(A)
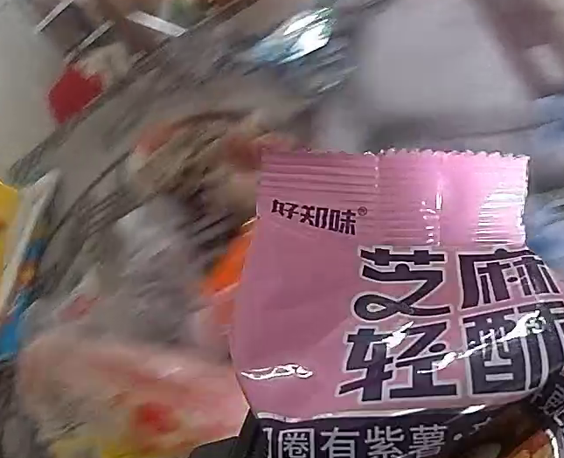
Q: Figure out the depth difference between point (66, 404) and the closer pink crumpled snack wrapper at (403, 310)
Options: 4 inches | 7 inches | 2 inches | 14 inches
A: 7 inches
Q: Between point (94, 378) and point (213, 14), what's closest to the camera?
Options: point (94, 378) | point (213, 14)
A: point (94, 378)
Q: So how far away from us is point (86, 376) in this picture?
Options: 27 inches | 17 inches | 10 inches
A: 10 inches
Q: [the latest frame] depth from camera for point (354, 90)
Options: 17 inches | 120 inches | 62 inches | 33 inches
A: 17 inches
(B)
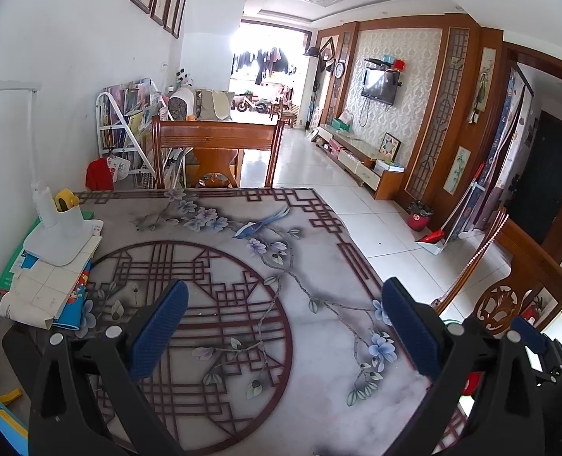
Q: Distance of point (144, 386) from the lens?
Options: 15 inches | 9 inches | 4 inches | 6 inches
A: 9 inches
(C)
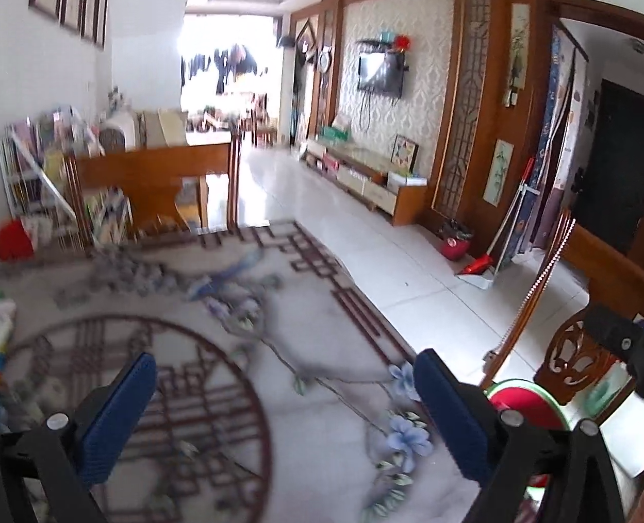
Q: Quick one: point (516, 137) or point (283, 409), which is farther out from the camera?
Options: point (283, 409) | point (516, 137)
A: point (516, 137)
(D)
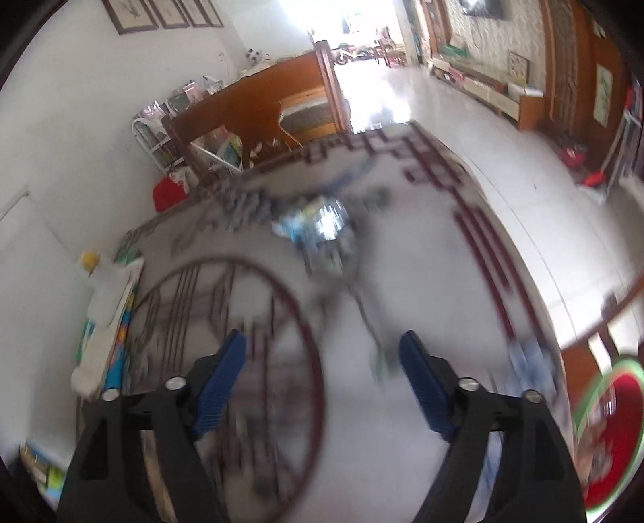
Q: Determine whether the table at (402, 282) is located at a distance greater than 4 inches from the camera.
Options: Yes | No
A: Yes
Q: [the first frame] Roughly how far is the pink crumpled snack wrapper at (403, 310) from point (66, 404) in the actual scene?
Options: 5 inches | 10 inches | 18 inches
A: 10 inches
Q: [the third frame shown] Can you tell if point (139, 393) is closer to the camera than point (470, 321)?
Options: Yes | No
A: Yes
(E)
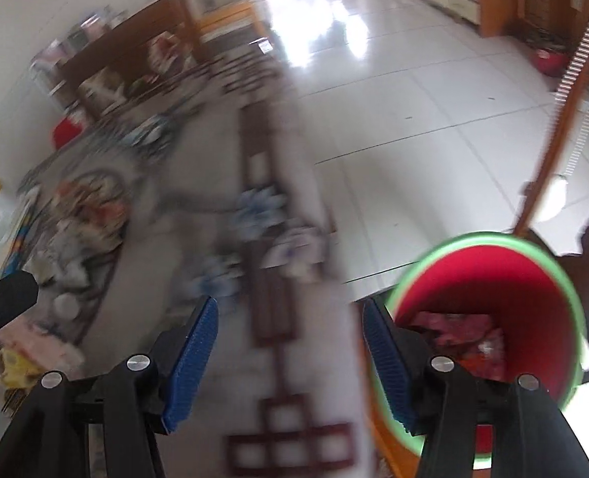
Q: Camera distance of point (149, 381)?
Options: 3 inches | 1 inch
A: 3 inches
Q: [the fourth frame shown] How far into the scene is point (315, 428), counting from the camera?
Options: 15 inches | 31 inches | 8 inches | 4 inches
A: 8 inches
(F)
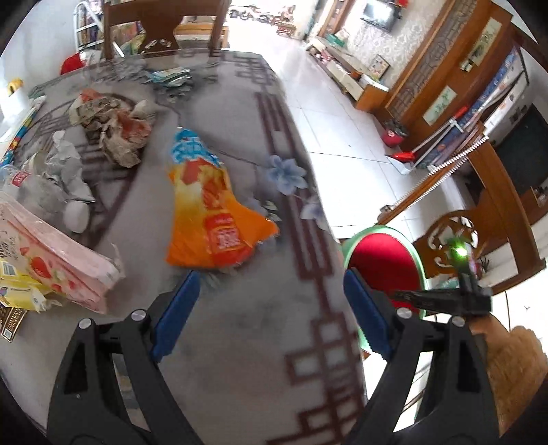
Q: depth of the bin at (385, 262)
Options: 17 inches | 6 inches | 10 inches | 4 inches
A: 17 inches
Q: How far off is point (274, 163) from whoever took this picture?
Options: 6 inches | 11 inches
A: 11 inches
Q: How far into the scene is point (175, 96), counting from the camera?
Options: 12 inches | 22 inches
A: 12 inches
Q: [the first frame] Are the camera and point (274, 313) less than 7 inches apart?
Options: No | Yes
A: Yes
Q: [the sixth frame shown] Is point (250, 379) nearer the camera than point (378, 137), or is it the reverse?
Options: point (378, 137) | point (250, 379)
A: point (250, 379)
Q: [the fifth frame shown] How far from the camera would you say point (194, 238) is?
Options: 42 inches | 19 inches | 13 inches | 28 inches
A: 13 inches
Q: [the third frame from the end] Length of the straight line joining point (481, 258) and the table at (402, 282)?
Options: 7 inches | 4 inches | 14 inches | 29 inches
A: 4 inches
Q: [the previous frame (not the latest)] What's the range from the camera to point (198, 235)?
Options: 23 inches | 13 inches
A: 13 inches
